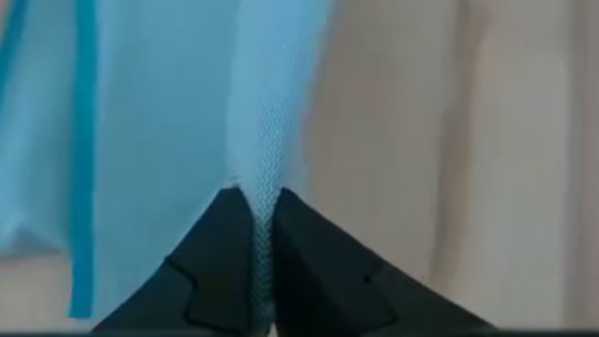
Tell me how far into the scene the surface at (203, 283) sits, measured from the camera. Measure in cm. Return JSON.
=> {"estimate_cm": 6.9}
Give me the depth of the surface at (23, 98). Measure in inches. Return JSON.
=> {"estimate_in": 7.7}
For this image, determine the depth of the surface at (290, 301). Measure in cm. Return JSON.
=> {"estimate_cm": 8.6}
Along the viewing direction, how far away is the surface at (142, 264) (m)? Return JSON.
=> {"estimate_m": 0.191}
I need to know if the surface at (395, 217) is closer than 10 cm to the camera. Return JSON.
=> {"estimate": false}
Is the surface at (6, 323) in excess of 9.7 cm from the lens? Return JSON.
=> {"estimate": true}
